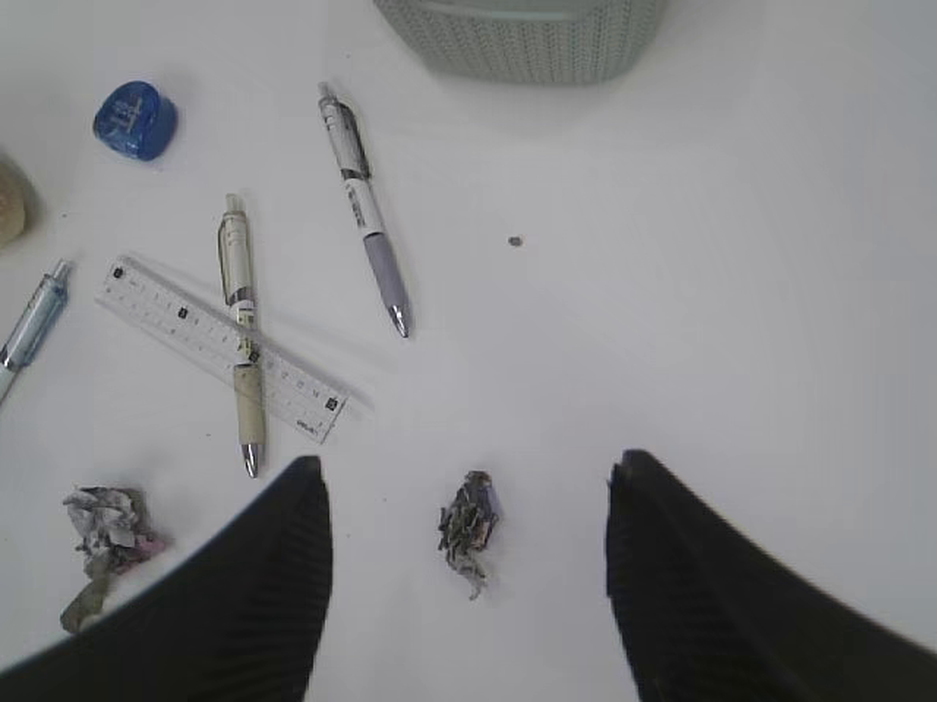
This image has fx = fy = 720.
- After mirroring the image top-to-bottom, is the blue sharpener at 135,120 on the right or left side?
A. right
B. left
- B.
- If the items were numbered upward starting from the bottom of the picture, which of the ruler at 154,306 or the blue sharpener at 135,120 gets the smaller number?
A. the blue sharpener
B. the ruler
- B.
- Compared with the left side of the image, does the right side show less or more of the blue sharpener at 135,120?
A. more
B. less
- B.
